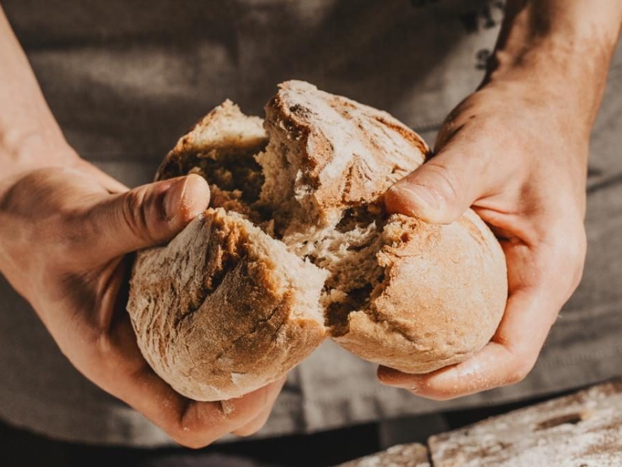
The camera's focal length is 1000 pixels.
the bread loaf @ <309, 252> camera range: 0.48 metres.
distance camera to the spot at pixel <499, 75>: 0.61 metres.
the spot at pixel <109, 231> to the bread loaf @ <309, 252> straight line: 0.11 metres.
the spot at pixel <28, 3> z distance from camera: 0.66 metres.
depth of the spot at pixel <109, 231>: 0.50 metres.
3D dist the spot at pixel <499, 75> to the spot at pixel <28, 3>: 0.31 metres.
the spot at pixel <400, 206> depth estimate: 0.46 metres.
